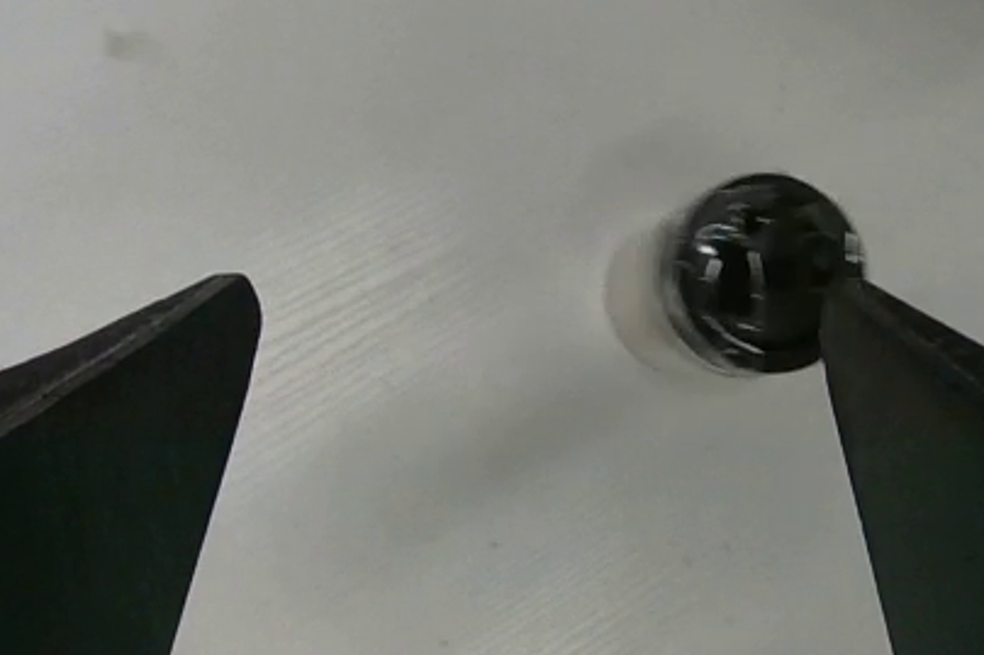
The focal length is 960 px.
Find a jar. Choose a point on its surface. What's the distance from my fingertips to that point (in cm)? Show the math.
Where the fingertips would meet: at (536, 297), depth ≈ 14.9 cm
Jar: at (751, 276), depth ≈ 28.8 cm
Ahead = object depth − fingertip depth = 28.8 − 14.9 = 13.9 cm
Right of the fingertips ≈ 6.0 cm
Down from the fingertips ≈ 1.0 cm
Straight-line distance = √(ahead² + right² + down²) = √(13.9² + 6.0² + 1.0²) = 15.2 cm
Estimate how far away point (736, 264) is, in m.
0.290
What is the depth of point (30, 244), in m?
0.360
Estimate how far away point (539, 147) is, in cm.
39.7
